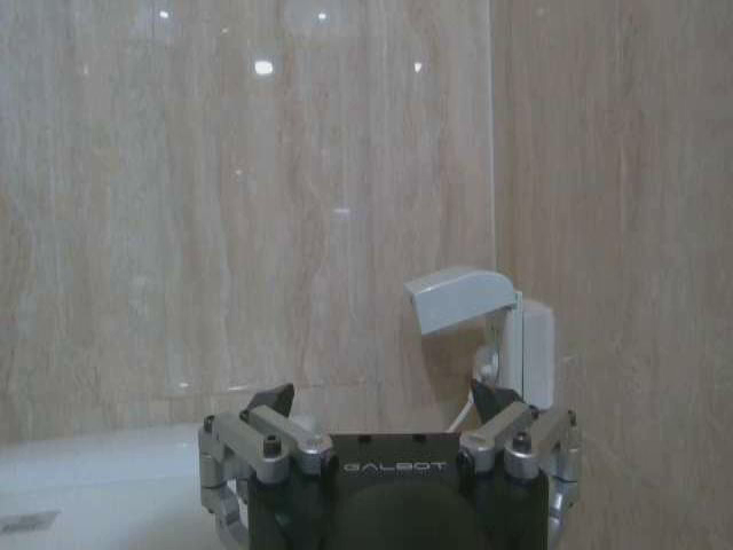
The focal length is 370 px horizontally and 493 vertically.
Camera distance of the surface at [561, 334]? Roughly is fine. Roughly 0.39 metres.
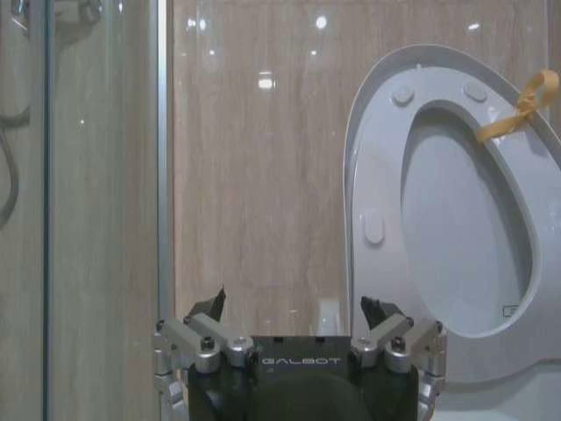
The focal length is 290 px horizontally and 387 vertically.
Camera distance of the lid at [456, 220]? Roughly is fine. Roughly 0.51 metres.
